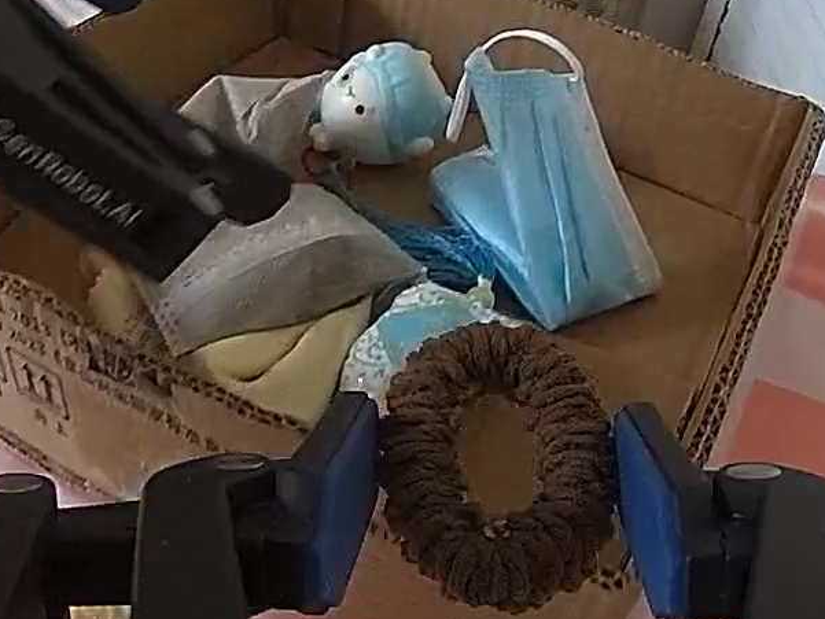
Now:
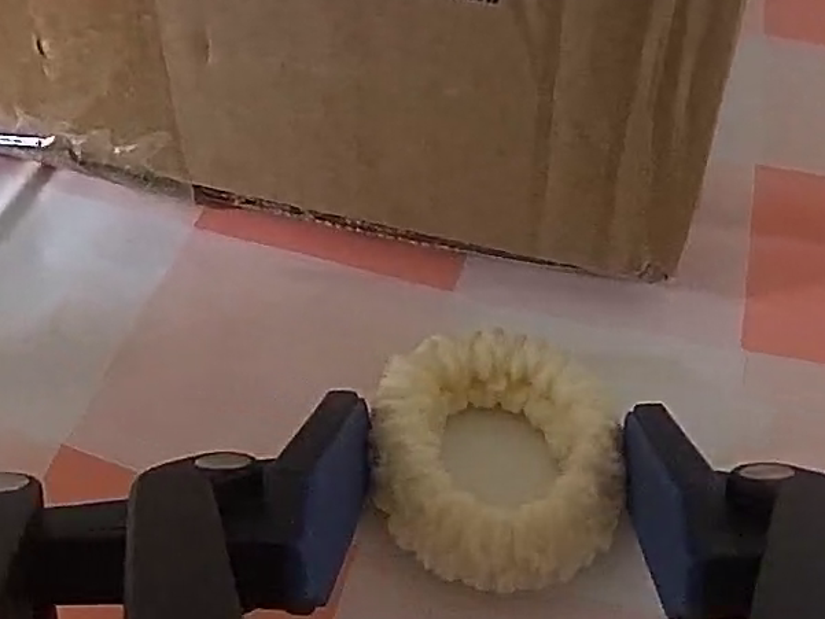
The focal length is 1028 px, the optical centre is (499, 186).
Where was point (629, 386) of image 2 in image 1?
out of view
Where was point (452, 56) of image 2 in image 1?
[431, 587]
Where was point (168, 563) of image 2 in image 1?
on the gripper
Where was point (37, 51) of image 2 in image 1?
[144, 468]
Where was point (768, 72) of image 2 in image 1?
hidden
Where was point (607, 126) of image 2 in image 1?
out of view
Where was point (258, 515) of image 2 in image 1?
on the gripper
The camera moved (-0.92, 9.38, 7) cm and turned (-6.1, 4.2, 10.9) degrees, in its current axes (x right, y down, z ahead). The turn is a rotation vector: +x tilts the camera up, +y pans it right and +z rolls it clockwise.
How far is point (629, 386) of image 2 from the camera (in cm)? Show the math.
Match in image 1: out of view, so can't triangulate
Depth ≈ 18.2 cm
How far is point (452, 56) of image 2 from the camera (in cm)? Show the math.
Match in image 1: (431, 587)
Lens distortion: too large to triangulate
Depth ≈ 16.6 cm
